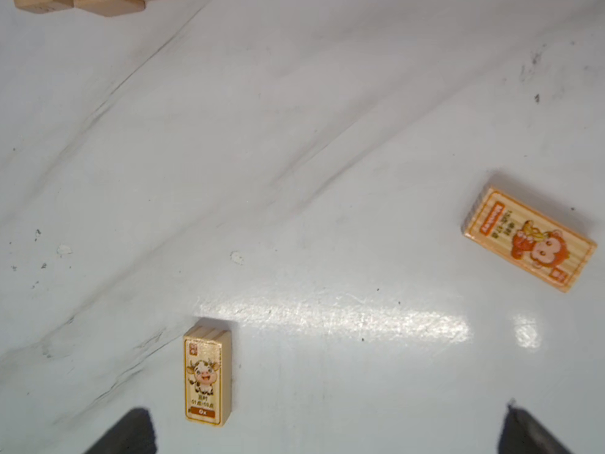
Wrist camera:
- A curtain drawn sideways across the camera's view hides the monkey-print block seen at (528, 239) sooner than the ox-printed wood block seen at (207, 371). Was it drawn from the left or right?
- right
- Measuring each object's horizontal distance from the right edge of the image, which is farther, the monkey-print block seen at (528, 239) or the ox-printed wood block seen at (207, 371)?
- the ox-printed wood block
